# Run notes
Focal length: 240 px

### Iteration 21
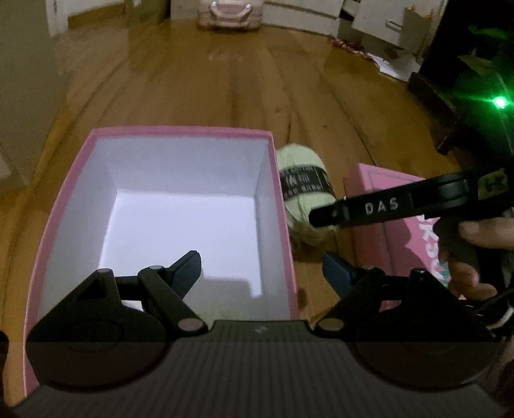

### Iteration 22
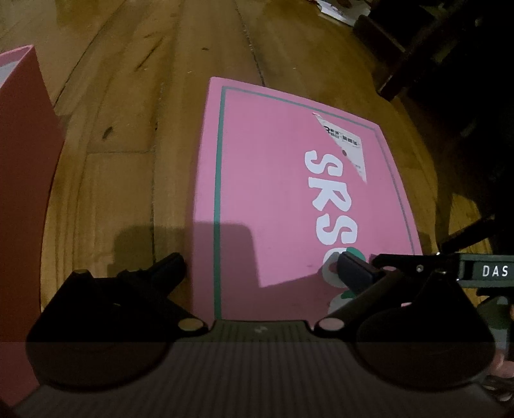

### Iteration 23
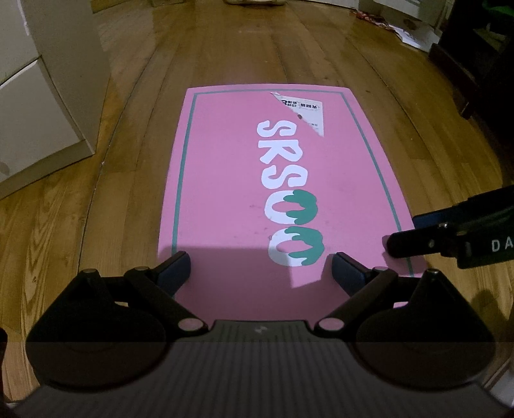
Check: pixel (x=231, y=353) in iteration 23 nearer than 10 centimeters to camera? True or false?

True.

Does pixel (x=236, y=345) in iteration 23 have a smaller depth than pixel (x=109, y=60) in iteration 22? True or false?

True.

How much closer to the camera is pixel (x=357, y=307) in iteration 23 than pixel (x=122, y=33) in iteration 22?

18.0 centimeters.

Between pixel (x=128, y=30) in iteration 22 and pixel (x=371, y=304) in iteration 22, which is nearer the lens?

Pixel (x=371, y=304) in iteration 22.

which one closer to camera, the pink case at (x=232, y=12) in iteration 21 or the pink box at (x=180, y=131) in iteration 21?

The pink box.

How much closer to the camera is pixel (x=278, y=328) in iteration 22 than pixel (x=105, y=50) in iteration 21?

49.0 centimeters.

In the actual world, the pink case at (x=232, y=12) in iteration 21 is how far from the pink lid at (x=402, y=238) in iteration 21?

97.3 centimeters.

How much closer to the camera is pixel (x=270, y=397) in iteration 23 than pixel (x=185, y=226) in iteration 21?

23.6 centimeters.

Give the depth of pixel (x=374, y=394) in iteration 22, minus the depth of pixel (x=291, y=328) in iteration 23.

-2.7 centimeters.

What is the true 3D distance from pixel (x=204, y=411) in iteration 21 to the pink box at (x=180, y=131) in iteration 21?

24.4 centimeters.

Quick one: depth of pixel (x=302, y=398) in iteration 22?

3.8 centimeters.

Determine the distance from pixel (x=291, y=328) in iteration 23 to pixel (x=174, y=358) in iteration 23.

3.3 centimeters.

